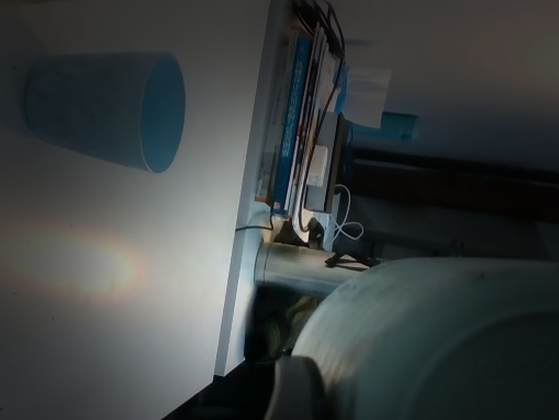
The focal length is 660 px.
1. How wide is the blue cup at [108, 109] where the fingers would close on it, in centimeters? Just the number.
6.5
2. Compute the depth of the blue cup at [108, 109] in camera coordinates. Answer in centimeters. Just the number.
40.7
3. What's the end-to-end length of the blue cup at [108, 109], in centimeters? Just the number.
10.8
